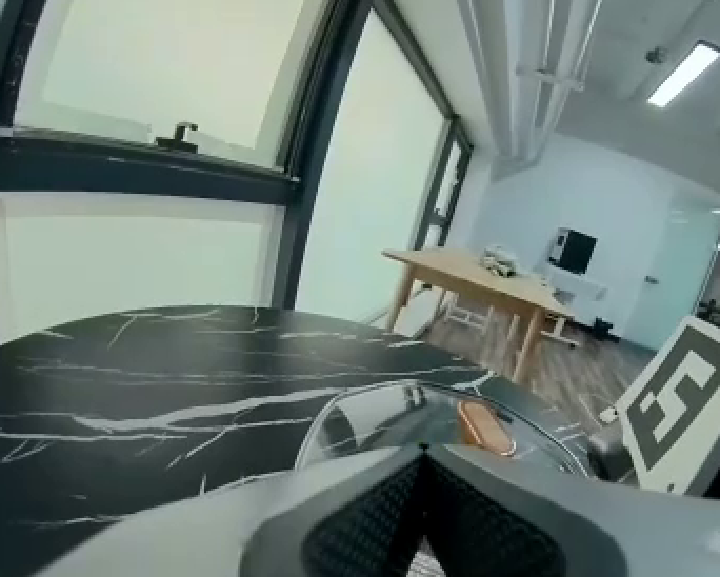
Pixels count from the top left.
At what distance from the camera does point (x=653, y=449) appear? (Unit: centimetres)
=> 7.8 centimetres
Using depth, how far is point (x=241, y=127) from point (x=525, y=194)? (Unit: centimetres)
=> 366.1 centimetres
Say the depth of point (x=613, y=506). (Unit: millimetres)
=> 47 millimetres
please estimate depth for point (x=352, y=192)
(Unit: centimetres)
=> 150.7 centimetres
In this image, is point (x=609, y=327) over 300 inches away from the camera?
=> no
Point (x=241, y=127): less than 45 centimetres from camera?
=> no
